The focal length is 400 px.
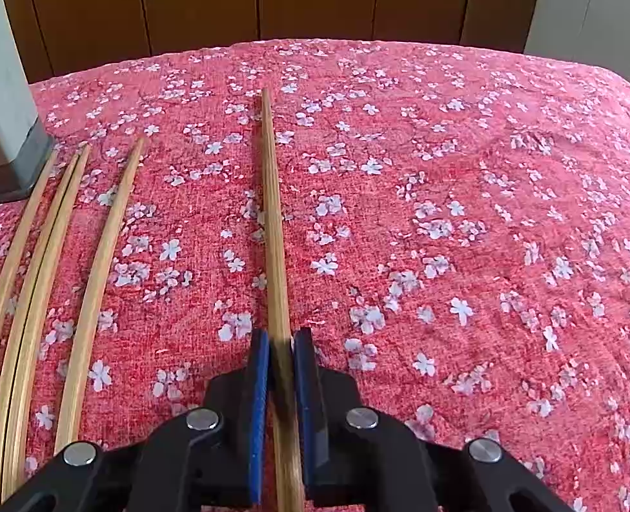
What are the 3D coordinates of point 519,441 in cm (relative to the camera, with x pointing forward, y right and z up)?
(11.2, 7.0, -6.2)

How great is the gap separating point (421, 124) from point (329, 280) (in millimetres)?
134

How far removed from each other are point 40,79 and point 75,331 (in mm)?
1472

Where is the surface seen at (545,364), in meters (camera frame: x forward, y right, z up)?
(0.131, 0.089, -0.042)

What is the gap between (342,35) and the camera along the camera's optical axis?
1298mm

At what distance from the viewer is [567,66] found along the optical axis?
14.04 inches

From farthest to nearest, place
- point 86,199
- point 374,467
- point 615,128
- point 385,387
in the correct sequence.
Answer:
point 615,128 → point 86,199 → point 385,387 → point 374,467

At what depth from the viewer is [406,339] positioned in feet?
0.448

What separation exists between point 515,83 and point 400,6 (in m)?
1.220

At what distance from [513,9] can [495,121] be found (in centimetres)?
157.2

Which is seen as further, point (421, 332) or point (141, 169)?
point (141, 169)

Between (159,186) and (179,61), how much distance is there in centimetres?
15.0

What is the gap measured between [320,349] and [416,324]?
36 mm

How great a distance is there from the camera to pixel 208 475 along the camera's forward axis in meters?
0.067

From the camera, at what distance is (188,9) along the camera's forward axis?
1085mm

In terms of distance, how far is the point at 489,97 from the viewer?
267 mm

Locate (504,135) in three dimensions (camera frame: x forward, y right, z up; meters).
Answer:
(0.229, 0.124, 0.076)

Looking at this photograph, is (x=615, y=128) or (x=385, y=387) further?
(x=615, y=128)

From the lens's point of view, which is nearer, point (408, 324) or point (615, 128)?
point (408, 324)

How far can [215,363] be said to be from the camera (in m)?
0.127

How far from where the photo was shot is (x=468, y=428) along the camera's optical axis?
116 mm

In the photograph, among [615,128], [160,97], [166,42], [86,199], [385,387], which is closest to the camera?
[385,387]

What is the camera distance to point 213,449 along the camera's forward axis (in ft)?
0.241
